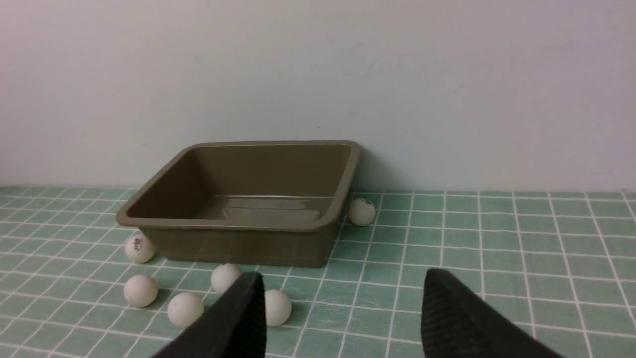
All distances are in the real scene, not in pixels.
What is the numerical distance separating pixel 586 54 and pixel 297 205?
44.3 cm

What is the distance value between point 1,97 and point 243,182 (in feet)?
1.559

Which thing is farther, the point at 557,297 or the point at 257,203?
the point at 257,203

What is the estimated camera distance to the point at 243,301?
0.321 feet

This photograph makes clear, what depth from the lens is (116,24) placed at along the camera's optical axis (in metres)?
0.675

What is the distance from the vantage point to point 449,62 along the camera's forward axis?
59.5 cm

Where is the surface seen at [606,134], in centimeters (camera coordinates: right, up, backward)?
(37.0, 7.0, -59.9)

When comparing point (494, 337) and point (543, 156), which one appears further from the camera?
point (543, 156)

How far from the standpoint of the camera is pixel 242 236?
55.0 centimetres

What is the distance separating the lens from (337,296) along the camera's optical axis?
0.541 meters

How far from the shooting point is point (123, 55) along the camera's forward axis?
70.2cm

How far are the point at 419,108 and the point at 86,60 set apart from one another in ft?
1.734

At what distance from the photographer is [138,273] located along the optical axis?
633 mm

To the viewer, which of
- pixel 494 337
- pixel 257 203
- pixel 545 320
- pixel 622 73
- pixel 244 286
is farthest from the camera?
pixel 257 203

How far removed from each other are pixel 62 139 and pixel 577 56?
845 millimetres

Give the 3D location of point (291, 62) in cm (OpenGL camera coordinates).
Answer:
(-5.2, 17.9, -64.7)

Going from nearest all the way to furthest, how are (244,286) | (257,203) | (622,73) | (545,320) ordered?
(244,286), (545,320), (622,73), (257,203)

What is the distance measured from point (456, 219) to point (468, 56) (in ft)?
0.725

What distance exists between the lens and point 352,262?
0.590m

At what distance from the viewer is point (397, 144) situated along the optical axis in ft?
2.230

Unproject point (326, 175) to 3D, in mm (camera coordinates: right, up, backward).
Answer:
(-2, 19, -708)

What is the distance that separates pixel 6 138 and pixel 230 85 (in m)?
0.506
